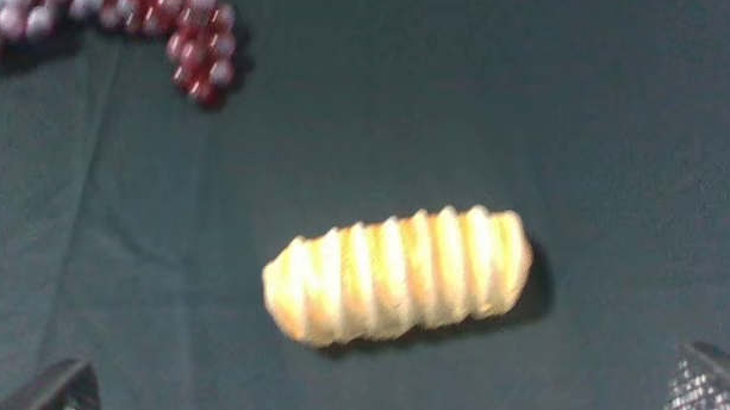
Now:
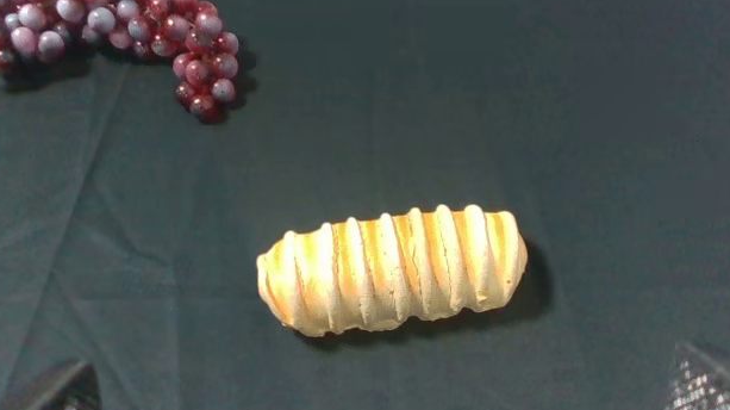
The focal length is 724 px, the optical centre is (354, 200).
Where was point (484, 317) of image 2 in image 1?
[487, 321]
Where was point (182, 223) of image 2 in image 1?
[186, 223]
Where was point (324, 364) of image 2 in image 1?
[332, 371]
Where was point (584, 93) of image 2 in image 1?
[589, 72]
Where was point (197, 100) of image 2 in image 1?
[193, 88]
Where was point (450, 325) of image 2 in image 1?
[455, 330]
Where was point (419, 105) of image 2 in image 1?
[421, 87]
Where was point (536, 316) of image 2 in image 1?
[537, 319]
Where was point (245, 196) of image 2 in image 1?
[248, 192]
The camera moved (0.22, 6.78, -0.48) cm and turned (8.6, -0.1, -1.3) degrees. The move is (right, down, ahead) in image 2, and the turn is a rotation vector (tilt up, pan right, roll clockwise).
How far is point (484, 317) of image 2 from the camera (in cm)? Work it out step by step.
In image 1: (487, 321)
Lens distortion: small
Without the rotation = (487, 321) rotated by (-8.6, 0.1, 1.3) degrees = (489, 440)
Shift in y = 440 - 317 = 123 px
Pixels from centre = 440 - 200 = 240 px
Depth = (focal length × move down - pixels from centre × move ahead) / shift = (724 × 6.78 - 240 × (-0.48)) / 123 = (4908.72 - (-115.2)) / 123 = 5023.92 / 123 = 40.8 cm
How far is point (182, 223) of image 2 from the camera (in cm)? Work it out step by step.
In image 1: (186, 223)
Lens distortion: small
Without the rotation = (186, 223) rotated by (-8.6, 0.1, 1.3) degrees = (183, 329)
Shift in y = 329 - 223 = 106 px
Pixels from centre = 329 - 200 = 129 px
Depth = (focal length × move down - pixels from centre × move ahead) / shift = (724 × 6.78 - 129 × (-0.48)) / 106 = (4908.72 - (-61.92)) / 106 = 4970.64 / 106 = 46.9 cm
